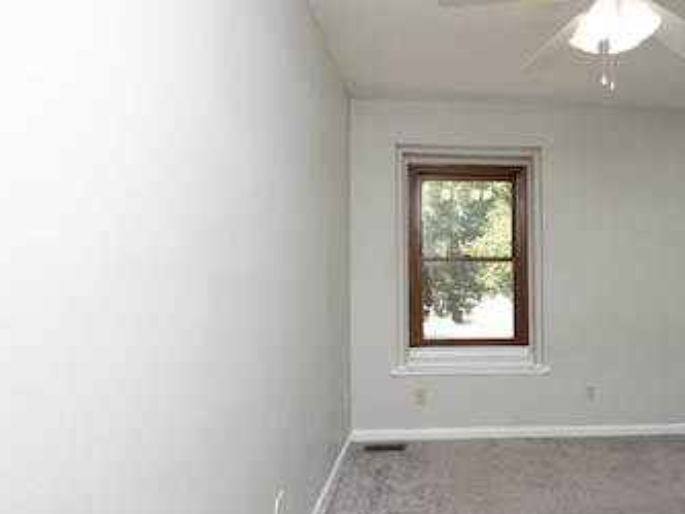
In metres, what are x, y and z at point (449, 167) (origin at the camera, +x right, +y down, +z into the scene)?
(0.82, -0.65, 3.51)

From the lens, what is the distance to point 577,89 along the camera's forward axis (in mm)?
2874

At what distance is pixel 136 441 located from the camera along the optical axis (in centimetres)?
101

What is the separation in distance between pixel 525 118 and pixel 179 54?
269 cm

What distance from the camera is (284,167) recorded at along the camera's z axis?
1.89 meters

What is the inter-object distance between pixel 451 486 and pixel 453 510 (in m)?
0.27

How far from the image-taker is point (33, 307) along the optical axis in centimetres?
78

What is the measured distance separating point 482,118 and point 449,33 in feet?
3.51

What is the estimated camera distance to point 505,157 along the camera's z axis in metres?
3.37

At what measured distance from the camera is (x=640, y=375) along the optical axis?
307 centimetres

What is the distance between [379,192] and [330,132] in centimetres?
76

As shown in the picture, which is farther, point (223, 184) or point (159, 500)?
point (223, 184)

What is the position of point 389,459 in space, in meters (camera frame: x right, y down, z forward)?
(0.33, 1.23, 2.99)

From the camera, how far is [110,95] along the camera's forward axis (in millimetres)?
939

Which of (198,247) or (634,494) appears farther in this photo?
(634,494)

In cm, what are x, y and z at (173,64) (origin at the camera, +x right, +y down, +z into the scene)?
(-32, -40, 113)

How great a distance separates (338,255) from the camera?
9.72 ft

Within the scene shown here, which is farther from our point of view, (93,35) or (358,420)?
(358,420)

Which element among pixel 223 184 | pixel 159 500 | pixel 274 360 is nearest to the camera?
pixel 159 500

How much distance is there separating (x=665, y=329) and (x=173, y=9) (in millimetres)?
3402

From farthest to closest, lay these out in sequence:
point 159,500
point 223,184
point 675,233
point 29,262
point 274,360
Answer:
point 675,233 → point 274,360 → point 223,184 → point 159,500 → point 29,262

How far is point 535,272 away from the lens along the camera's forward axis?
327cm

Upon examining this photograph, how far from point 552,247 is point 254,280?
2.37 metres
